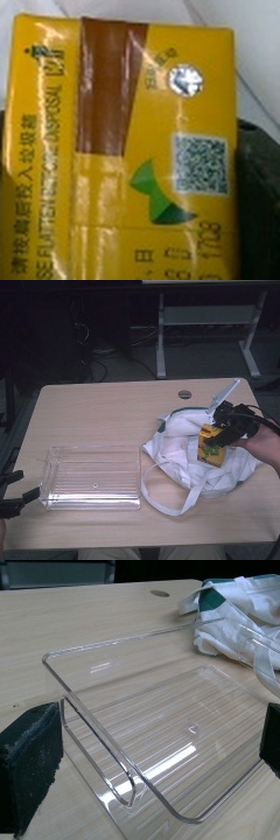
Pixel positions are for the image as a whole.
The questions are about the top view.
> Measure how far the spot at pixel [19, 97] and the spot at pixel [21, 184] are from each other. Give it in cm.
1.5 cm
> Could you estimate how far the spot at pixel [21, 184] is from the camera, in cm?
8.1 cm
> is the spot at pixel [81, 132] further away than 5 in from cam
no
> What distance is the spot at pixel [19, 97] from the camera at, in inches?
3.3 in
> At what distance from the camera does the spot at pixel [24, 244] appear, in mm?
79 mm
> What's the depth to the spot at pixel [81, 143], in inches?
3.3 in
